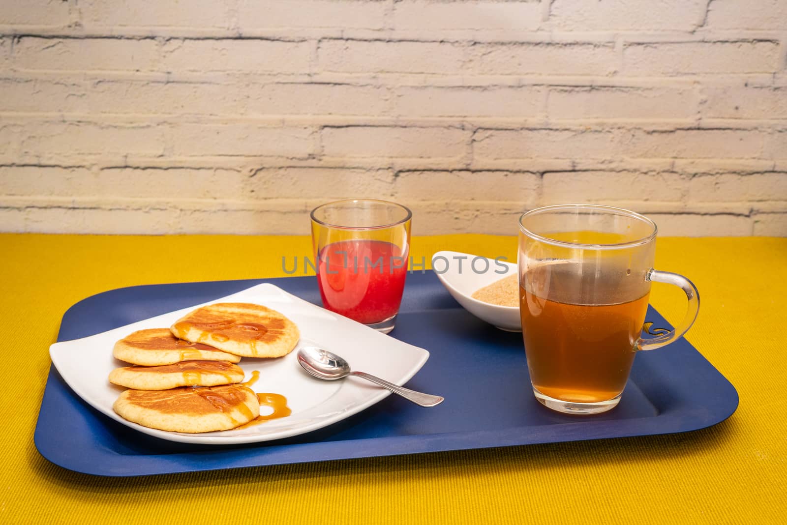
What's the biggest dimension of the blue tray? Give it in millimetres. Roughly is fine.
422 mm end to end.
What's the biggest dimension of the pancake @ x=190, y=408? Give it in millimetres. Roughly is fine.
84 mm end to end.
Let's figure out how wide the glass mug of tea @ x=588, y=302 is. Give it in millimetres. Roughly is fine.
Best guess: 107 mm.
